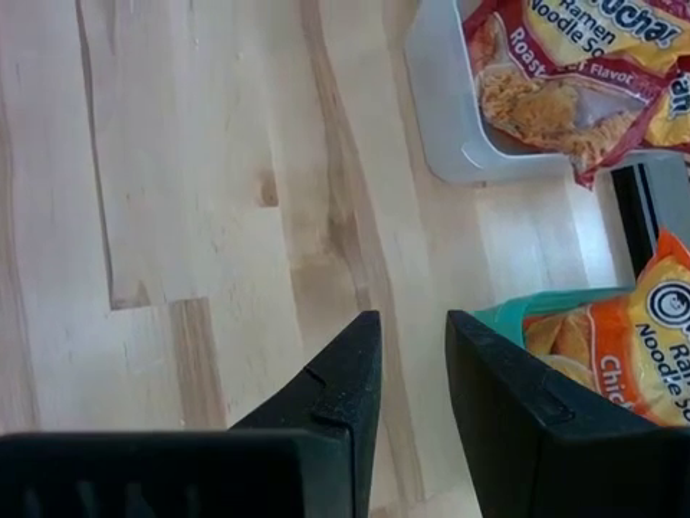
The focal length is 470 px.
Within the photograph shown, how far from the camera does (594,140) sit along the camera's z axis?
249 mm

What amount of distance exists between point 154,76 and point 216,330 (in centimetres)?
13.6

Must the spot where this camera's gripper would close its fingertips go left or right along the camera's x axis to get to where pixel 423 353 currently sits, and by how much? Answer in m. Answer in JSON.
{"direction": "right", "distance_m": 0.028}

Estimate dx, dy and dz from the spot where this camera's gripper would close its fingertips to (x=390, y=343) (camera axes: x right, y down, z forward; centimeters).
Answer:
(0.8, 3.0, 16.3)

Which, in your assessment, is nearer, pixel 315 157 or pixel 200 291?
pixel 200 291

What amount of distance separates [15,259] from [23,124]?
0.209ft

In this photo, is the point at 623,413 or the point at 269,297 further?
the point at 269,297

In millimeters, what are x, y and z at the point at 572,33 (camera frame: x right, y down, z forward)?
(127, -125, 251)

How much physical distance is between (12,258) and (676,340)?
0.313 meters

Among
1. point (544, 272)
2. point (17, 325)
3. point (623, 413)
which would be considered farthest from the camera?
point (544, 272)

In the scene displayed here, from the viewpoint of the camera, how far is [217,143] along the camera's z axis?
0.258m

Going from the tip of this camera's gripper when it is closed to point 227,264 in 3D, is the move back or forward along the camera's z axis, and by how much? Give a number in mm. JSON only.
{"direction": "forward", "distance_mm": 140}

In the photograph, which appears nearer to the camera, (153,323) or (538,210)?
(153,323)

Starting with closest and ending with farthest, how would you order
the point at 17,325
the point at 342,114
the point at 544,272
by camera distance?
the point at 17,325, the point at 342,114, the point at 544,272

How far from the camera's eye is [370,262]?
0.276 meters

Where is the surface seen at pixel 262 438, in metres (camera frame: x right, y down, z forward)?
(-0.006, 0.014, 0.037)

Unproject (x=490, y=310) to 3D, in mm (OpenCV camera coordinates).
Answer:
(88, 31, 277)

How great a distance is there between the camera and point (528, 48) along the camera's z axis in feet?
0.870

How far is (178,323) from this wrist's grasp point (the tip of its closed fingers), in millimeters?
162

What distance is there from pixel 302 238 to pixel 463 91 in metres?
0.117

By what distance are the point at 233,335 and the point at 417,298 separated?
0.356 ft

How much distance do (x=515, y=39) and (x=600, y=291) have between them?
15.5 cm

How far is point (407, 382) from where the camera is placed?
27.1 cm

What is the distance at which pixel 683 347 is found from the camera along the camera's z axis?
21.8cm

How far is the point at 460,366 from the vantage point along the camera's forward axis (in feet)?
0.295

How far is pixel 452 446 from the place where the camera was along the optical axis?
0.897ft

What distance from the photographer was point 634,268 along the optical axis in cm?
34.8
